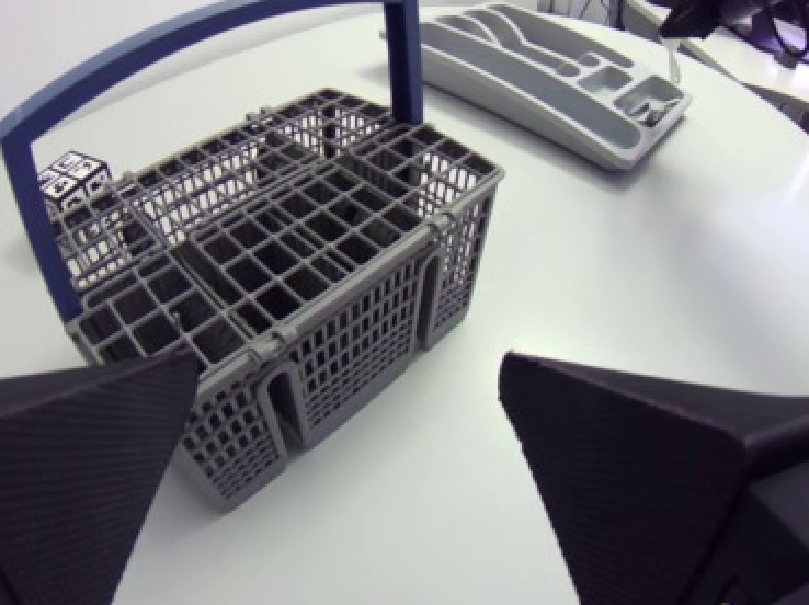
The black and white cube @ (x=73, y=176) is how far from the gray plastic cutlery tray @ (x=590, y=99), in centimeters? 53.7 cm
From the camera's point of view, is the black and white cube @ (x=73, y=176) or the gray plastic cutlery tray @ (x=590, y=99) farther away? the gray plastic cutlery tray
